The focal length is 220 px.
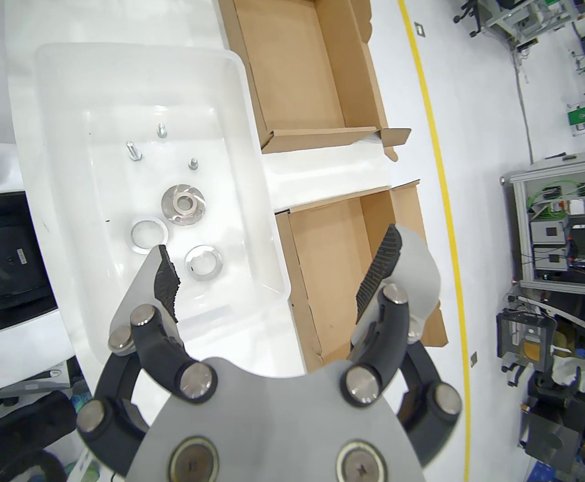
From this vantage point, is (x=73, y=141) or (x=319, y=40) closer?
(x=73, y=141)

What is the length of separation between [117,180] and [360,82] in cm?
43.3

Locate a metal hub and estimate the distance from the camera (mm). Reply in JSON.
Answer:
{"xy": [183, 204], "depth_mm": 307}

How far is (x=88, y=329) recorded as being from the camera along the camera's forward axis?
19.0 cm

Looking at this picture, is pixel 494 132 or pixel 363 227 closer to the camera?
pixel 363 227

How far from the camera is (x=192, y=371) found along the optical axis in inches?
2.28

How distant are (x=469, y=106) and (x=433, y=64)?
0.593m

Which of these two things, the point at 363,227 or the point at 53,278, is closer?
the point at 53,278

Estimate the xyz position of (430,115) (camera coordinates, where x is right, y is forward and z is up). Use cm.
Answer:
(123.4, 170.9, 98.5)

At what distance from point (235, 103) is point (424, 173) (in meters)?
1.855

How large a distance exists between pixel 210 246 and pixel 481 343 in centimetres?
289.8

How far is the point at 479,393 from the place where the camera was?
2026mm

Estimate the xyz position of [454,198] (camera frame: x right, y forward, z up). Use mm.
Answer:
(1510, 1814, 314)

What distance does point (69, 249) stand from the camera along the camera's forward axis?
18.6cm

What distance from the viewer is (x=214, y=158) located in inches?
12.81

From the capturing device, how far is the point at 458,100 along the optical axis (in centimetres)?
188.3

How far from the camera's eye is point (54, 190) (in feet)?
0.595

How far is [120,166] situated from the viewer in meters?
0.276
